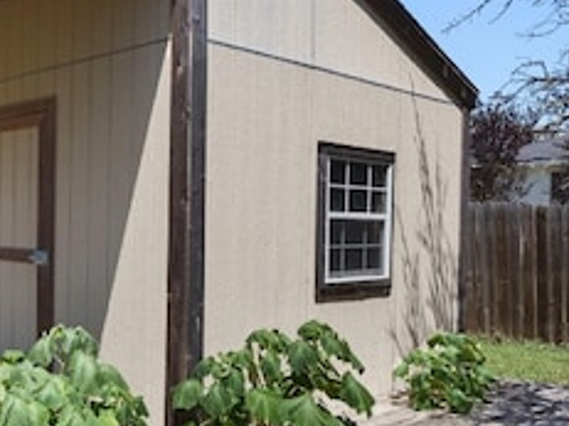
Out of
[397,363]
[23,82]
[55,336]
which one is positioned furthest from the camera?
[397,363]

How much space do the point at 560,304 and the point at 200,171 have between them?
6789mm

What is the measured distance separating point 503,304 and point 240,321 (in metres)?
6.35

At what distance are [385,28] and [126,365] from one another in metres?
3.28

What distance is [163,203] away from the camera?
13.1 ft

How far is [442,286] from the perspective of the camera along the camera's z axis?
6722 millimetres

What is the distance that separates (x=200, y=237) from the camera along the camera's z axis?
3.94 m

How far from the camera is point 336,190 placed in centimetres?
537

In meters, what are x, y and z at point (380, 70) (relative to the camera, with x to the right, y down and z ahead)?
(0.65, -1.05, 5.81)

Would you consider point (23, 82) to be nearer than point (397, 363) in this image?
Yes

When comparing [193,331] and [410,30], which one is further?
[410,30]

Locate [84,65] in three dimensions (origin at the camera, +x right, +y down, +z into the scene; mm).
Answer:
(-1228, -917, 4401)

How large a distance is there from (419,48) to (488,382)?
8.68 ft

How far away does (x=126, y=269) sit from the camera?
414cm

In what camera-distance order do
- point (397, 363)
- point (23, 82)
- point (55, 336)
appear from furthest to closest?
point (397, 363), point (23, 82), point (55, 336)

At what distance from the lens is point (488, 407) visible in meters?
5.69

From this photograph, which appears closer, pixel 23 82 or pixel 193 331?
pixel 193 331

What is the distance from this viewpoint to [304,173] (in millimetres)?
4931

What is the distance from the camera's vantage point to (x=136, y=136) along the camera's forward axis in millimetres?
4108

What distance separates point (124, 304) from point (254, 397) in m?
0.90

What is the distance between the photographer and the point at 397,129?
6.04m

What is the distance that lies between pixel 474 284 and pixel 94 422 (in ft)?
25.5

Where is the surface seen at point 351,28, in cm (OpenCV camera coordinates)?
(42, -129, 547)
